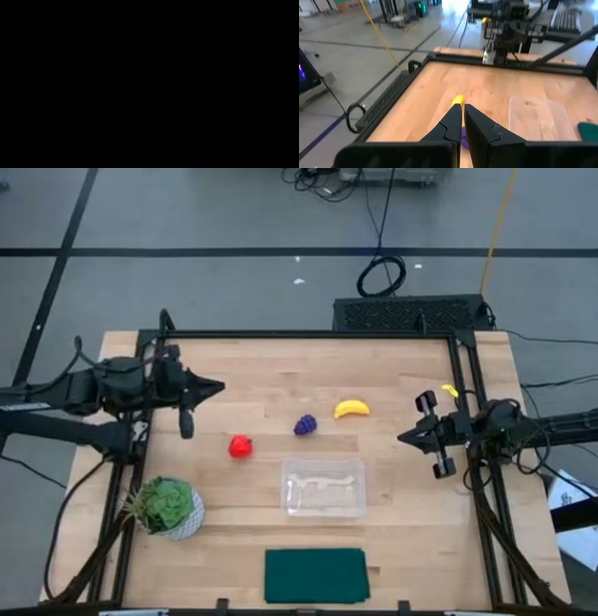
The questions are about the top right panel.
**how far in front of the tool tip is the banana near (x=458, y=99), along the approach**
37.7 cm.

